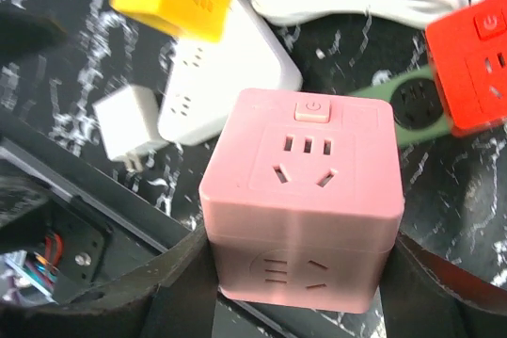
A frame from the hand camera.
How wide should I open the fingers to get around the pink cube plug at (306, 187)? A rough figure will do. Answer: Approximately 0.06 m.
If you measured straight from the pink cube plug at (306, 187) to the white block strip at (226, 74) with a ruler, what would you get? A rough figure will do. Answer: Approximately 0.21 m.
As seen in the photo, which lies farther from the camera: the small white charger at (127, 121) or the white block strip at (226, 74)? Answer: The small white charger.
